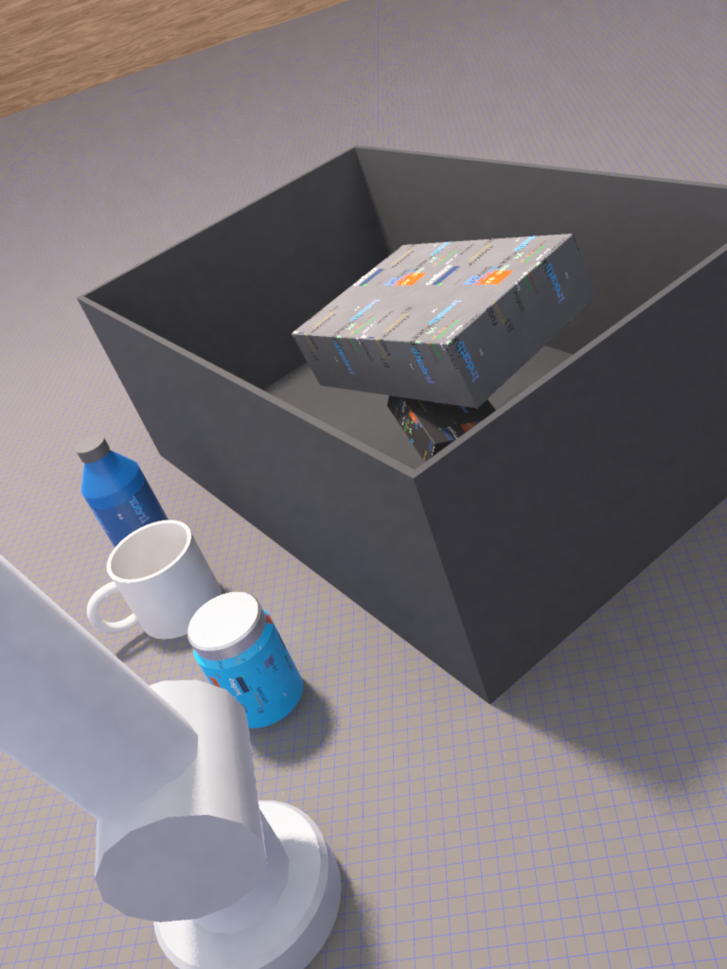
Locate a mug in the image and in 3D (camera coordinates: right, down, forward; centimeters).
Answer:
(163, 590), at (-17.9, 9.5, 82.8)

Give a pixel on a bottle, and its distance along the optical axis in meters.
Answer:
(116, 490), 0.900 meters

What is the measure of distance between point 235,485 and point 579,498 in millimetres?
385

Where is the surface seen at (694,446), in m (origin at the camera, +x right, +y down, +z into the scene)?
(0.263, -0.030, 0.734)

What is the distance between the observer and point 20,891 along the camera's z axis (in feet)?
2.251

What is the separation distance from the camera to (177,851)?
0.495 metres

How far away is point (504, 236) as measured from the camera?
101.1cm

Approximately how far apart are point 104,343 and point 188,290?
0.121m

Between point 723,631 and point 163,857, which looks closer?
point 163,857

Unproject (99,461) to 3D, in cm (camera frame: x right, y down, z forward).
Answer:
(-25.6, -2.3, 89.8)

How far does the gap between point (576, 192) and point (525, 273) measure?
217 mm

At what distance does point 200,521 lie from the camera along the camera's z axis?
99.9 cm

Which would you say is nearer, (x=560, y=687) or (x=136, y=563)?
(x=560, y=687)

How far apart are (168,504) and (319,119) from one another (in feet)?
4.688

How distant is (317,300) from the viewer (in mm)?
1189

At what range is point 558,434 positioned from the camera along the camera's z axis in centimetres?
63.3

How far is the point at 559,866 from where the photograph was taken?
1.898 feet

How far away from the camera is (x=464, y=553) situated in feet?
2.026

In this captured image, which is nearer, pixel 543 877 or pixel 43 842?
pixel 543 877
